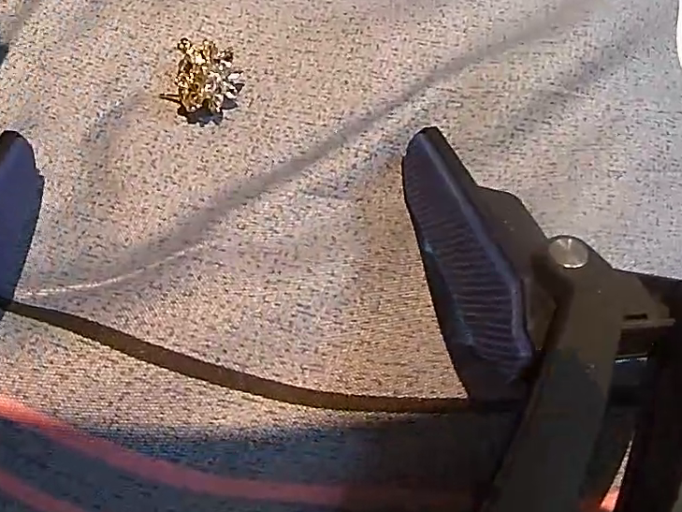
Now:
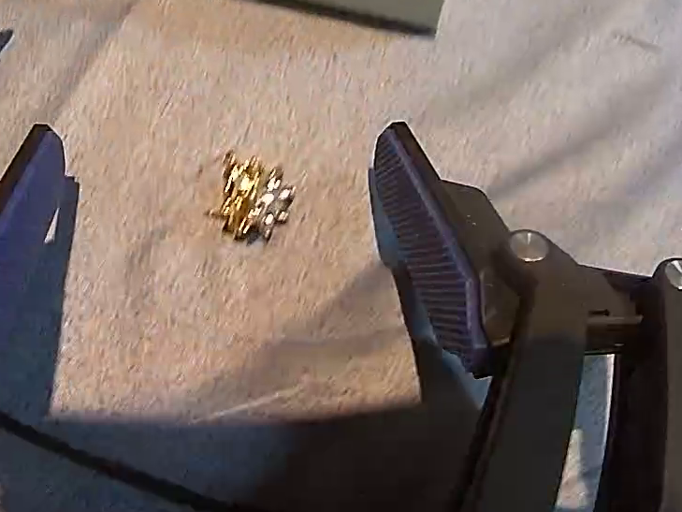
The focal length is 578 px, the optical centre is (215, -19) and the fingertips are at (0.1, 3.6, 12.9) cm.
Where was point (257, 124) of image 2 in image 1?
[211, 19]
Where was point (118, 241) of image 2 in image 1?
[77, 120]
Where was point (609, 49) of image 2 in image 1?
out of view
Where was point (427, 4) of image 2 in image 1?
out of view
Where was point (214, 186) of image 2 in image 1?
[169, 71]
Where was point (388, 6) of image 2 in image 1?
out of view
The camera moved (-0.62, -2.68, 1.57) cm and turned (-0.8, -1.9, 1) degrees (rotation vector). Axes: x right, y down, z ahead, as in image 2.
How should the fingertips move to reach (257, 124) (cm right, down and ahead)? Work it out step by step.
Match in image 1: (211, 19)
Lens distortion: small
With the camera's turn undone = (211, 19) rotated by (0.8, 1.9, -1) degrees = (231, 11)
Parallax in y = 11 - 124 = -113 px
Pixels from centre = 11 - (-19) = 30 px
Depth = (focal length * move down - pixels from centre * move ahead) / parallax = (578 * (-2.68) - 30 * 1.57) / (-113) = (-1549.04 - 47.1) / (-113) = -1596.14 / (-113) = 14.1 cm
Right of the camera = (x - centre x) * depth / focal length = (257 - 215) * 14.1 / 578 = 1.0 cm
Down from the camera = (y - centre y) * depth / focal length = (124 - (-19)) * 14.1 / 578 = 3.5 cm
From the fingertips = (right, down, depth) - fingertips = (1.0, 3.5, 14.1) - (0.1, 3.6, 12.9) = (0.9, -0.1, 1.2) cm
Between the fingers? maybe
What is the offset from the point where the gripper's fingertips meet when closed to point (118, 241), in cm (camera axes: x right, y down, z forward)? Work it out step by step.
Match in image 1: (77, 120)
Lens distortion: too large to triangulate
Estimated depth ≈ 12.2 cm
Right of the camera ≈ -2.2 cm
Down from the camera ≈ 6.0 cm
From the fingertips = (right, down, depth) - fingertips = (-2.2, 6.0, 12.2) - (0.1, 3.6, 12.9) = (-2.3, 2.4, -0.7) cm
Between the fingers? no
